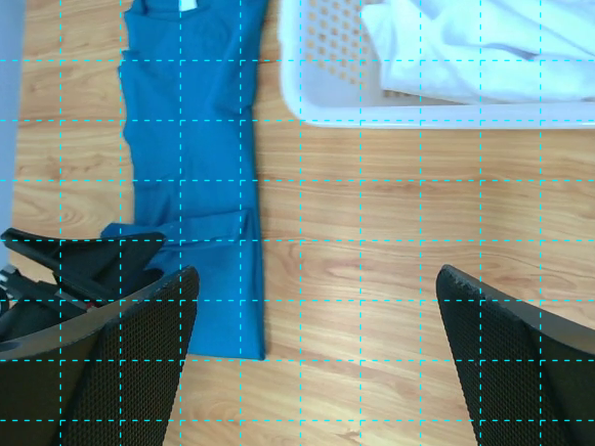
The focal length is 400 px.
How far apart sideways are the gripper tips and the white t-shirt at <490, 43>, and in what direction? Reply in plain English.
The left/right displacement of the white t-shirt at <490, 43> relative to the tool tip is 113 mm right.

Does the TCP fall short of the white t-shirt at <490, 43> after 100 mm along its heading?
yep

